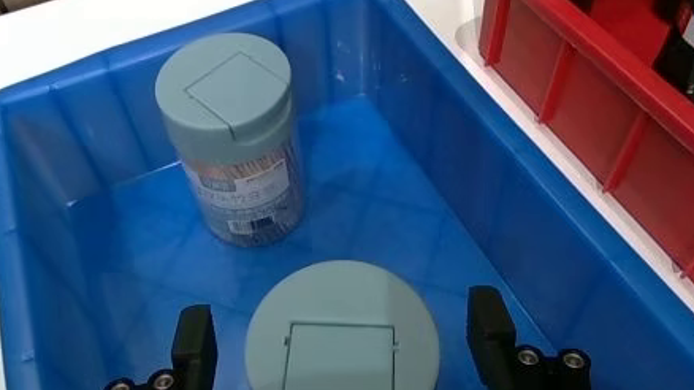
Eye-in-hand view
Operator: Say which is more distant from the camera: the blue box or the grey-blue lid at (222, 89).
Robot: That's the blue box.
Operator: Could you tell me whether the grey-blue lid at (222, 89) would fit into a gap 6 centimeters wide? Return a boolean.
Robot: True
